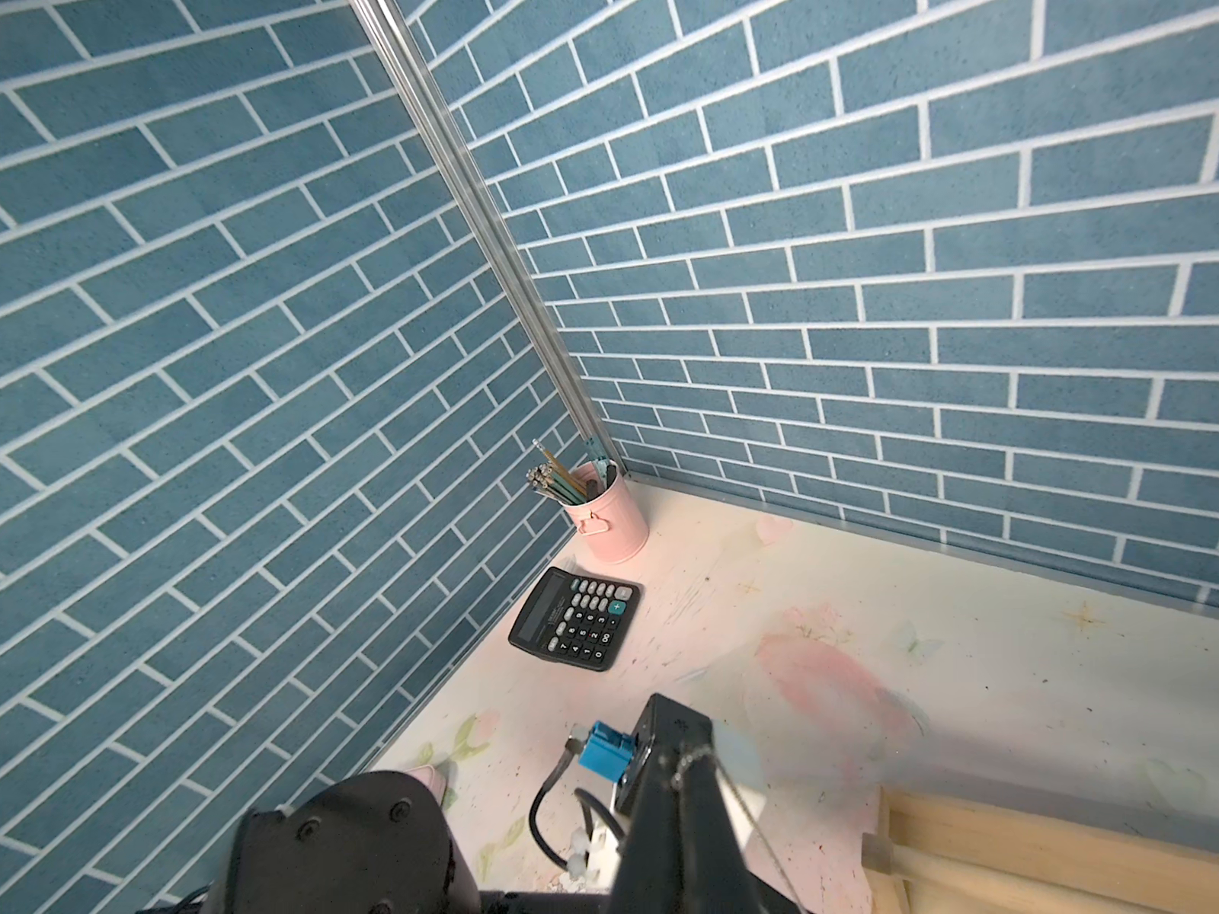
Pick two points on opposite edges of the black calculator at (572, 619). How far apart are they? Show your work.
True size: about 11.4 cm
Edges: (563, 662), (583, 575)
Size in the image = sqrt((583 - 563)^2 + (662 - 575)^2) = 89 px
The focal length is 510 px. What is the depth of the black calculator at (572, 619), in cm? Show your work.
Depth = focal length * true size / size in the image = 510 * 11.4 / 89 = 65.3 cm
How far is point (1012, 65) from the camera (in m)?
0.325
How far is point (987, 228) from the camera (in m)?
0.387
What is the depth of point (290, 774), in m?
0.643
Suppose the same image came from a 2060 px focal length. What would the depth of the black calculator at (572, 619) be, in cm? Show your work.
Depth = focal length * true size / size in the image = 2060 * 11.4 / 89 = 263.9 cm
